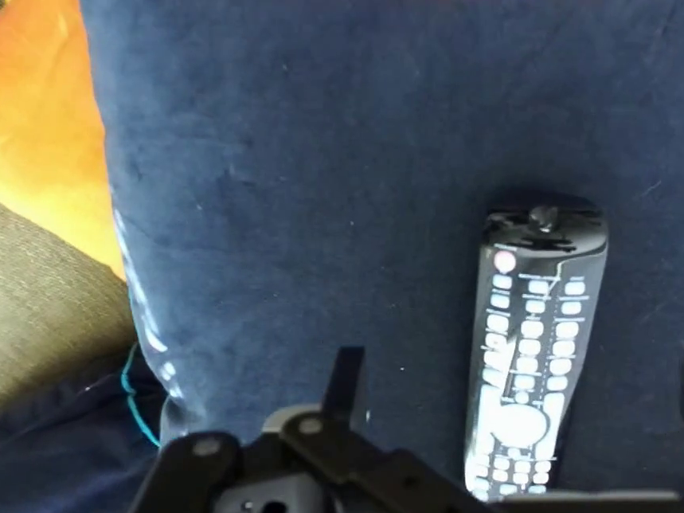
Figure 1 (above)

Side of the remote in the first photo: right.
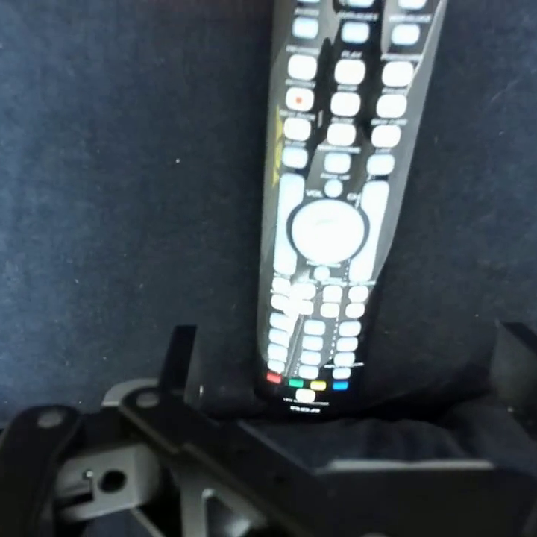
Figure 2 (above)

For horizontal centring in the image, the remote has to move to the left.
